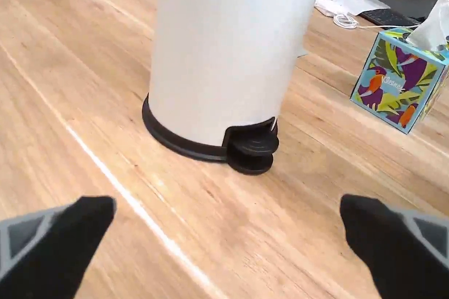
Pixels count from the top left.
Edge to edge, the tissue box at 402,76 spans 11.8 cm.
